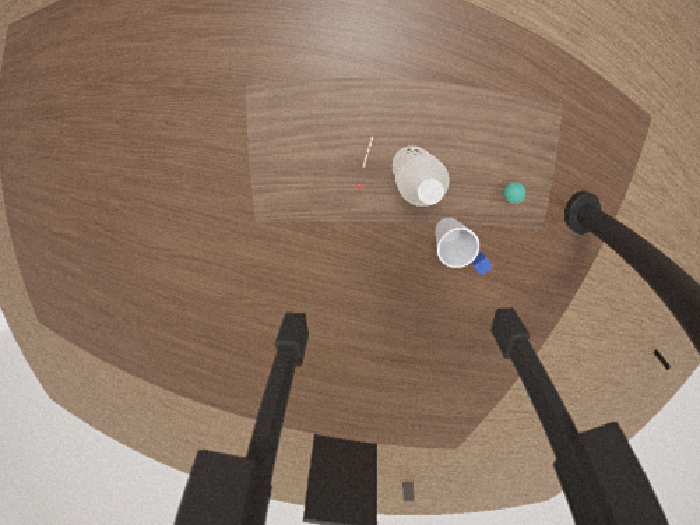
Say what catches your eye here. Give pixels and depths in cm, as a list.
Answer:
- cup (456, 243): 52.9 cm
- block (481, 263): 53.1 cm
- bottle (417, 173): 34.8 cm
- ball (514, 193): 45.5 cm

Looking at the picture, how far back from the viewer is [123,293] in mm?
675

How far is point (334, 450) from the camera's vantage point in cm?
179.3

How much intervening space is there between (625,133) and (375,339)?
0.723 meters

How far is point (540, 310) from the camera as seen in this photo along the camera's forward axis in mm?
607

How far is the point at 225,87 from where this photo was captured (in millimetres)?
440

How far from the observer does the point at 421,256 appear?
0.565 m

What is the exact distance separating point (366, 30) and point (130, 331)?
965 millimetres

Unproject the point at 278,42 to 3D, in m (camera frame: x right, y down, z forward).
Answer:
(-0.125, -0.361, 0.402)

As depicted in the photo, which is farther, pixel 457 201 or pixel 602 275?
pixel 602 275

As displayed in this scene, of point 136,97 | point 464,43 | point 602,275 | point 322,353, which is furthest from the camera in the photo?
point 602,275

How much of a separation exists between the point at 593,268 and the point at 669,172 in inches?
32.13

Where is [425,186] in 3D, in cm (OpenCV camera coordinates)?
(8.4, -8.5, 32.5)

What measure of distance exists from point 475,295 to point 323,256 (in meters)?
0.325

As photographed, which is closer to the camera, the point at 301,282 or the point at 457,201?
the point at 457,201

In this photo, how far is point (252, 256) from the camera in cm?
59.1

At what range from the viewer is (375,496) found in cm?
152.8

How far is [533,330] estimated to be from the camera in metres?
0.635
